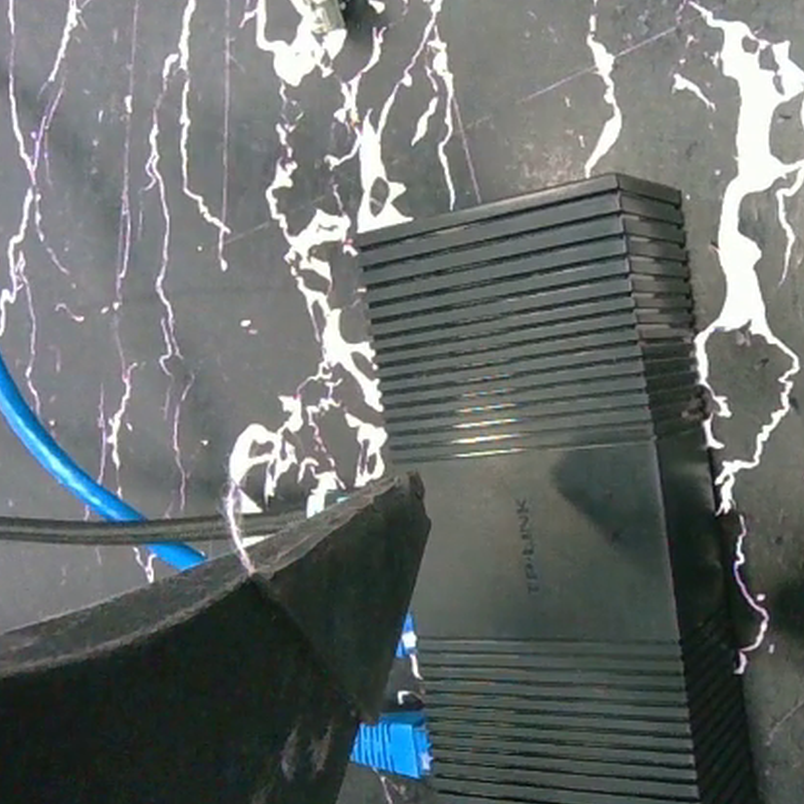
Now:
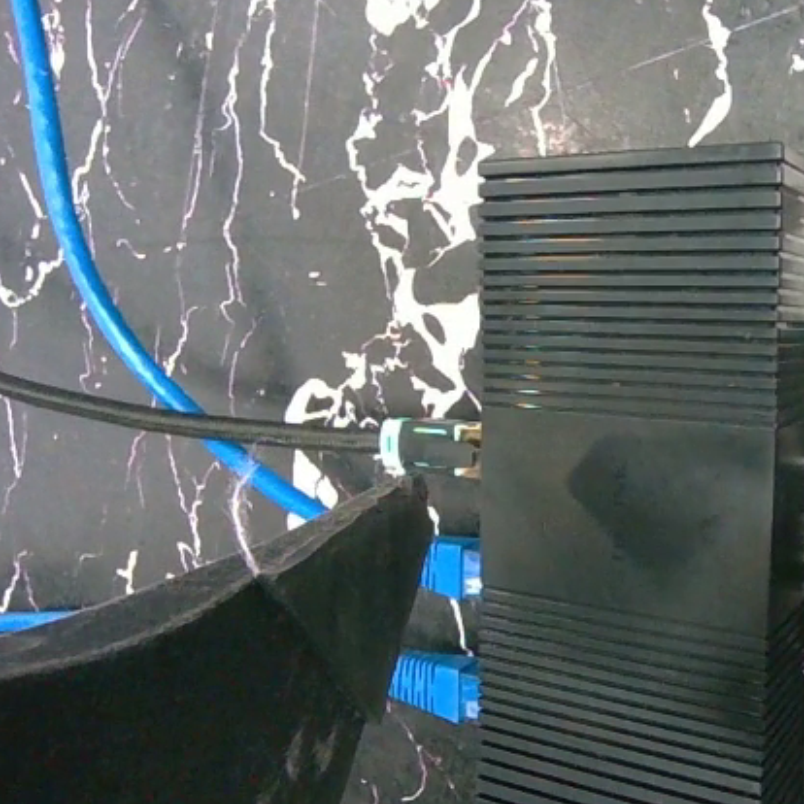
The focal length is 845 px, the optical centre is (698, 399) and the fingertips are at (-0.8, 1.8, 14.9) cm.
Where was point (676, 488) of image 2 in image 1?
[576, 511]
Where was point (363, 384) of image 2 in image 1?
[301, 425]
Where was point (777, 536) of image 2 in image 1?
[675, 544]
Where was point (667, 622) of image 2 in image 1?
[588, 643]
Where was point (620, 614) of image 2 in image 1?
[545, 643]
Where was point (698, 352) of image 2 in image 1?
[571, 380]
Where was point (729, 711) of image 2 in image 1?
[656, 720]
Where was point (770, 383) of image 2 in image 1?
[642, 399]
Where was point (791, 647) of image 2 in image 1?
[715, 648]
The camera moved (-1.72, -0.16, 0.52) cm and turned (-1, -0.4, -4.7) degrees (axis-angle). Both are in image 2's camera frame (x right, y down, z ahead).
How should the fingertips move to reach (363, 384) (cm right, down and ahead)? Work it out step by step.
In image 1: (301, 425)
Lens distortion: small
With the camera's turn undone = (301, 425) rotated by (1, 0.4, 4.7) degrees = (308, 378)
Parallax in x = 308 - 363 = -55 px
Pixels from centre = 308 - 698 = -390 px
Depth = (focal length × move right - pixels from centre × move ahead) / parallax = (845 × (-1.72) - (-390) × 0.52) / (-55) = (-1453.4 - (-202.8)) / (-55) = -1250.6 / (-55) = 22.7 cm
Right of the camera = (x - centre x) × depth / focal length = (363 - 698) × 22.7 / 845 = -9.0 cm
Down from the camera = (y - centre y) × depth / focal length = (384 - 399) × 22.7 / 845 = -0.4 cm
Offset = (right, down, depth) - fingertips = (-9.0, -0.4, 22.7) - (-0.8, 1.8, 14.9) = (-8.2, -2.2, 7.8) cm
Would the fingertips close on that exact spot? no
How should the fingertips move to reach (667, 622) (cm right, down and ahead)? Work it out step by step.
In image 1: (588, 643)
Lens distortion: small
With the camera's turn undone = (588, 643) rotated by (1, 0.4, 4.7) degrees = (576, 617)
Parallax in x = 576 - 667 = -91 px
Pixels from centre = 576 - 698 = -122 px
Depth = (focal length × move right - pixels from centre × move ahead) / parallax = (845 × (-1.72) - (-122) × 0.52) / (-91) = (-1453.4 - (-63.44)) / (-91) = -1389.96 / (-91) = 15.3 cm
Right of the camera = (x - centre x) × depth / focal length = (667 - 698) × 15.3 / 845 = -0.6 cm
Down from the camera = (y - centre y) × depth / focal length = (622 - 399) × 15.3 / 845 = 4.0 cm
Offset = (right, down, depth) - fingertips = (-0.6, 4.0, 15.3) - (-0.8, 1.8, 14.9) = (0.2, 2.2, 0.4) cm
Would the fingertips close on that exact spot? maybe
